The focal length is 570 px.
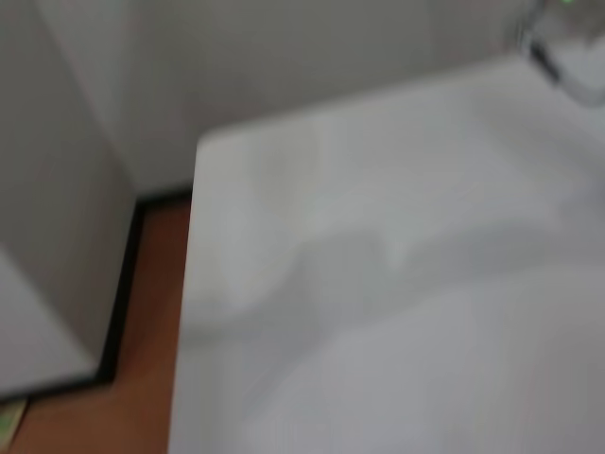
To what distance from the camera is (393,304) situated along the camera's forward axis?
453 mm

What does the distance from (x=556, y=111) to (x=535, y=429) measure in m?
0.38

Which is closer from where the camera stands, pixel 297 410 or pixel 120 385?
pixel 297 410

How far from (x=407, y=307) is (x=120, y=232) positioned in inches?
59.76

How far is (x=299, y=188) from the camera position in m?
0.61

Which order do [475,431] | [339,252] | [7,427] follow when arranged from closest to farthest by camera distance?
[475,431], [339,252], [7,427]

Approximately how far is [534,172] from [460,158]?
75mm

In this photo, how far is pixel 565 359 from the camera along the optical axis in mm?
381

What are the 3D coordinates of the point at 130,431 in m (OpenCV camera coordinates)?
(-0.418, 0.478, 1.356)

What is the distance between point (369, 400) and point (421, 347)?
0.184 ft

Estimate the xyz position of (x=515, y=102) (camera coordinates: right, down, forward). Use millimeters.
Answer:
(230, -140, 643)

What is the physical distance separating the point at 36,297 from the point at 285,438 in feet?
3.72

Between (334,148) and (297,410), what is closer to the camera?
(297,410)

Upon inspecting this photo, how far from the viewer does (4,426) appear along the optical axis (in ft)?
4.77

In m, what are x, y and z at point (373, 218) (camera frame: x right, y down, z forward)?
(0.062, -0.009, 0.543)

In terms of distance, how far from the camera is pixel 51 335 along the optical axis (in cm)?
143.5

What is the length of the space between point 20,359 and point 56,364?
0.282ft

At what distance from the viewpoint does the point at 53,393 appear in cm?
150.5

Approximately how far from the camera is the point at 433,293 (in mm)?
453

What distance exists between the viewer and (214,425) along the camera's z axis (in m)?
0.41

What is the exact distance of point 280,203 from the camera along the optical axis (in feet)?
1.97

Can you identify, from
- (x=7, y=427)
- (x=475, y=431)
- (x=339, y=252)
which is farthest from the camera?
(x=7, y=427)
